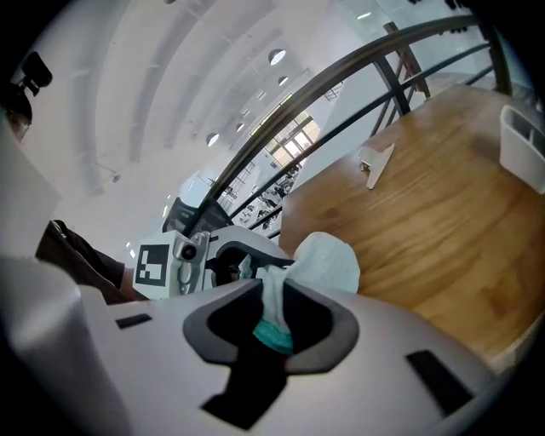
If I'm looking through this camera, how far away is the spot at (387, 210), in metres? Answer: 0.205 metres, roughly.
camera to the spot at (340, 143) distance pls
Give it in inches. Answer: 68.6 inches, roughly.
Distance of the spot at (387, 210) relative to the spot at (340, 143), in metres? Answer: That's roughly 2.085 metres.
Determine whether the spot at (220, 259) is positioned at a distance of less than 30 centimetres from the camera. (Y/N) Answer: Y
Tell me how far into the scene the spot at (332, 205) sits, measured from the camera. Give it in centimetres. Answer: The depth is 33.4 centimetres.
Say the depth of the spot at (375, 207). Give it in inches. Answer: I'd estimate 9.0 inches.
